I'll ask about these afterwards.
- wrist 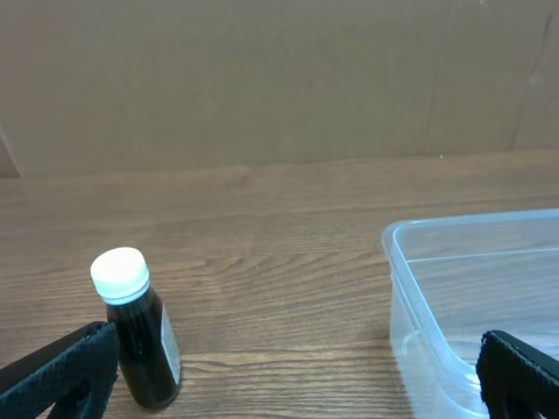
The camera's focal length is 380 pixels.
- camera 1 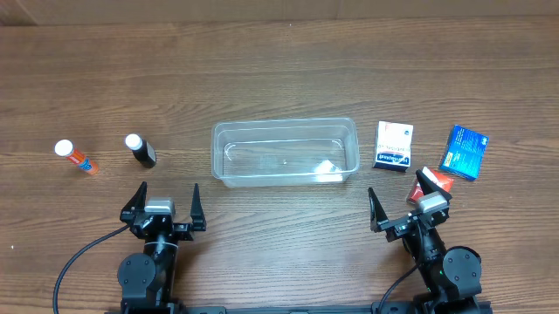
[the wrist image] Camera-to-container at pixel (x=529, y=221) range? 10.5 in
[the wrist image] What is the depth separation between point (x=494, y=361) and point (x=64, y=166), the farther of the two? 21.4 in
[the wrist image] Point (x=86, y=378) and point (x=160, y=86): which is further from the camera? point (x=160, y=86)
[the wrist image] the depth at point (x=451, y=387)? 6.7 in
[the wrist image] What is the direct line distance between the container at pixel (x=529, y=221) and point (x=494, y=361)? 8.9 in
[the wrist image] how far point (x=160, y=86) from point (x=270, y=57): 6.6 in
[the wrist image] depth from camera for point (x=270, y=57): 21.2 in
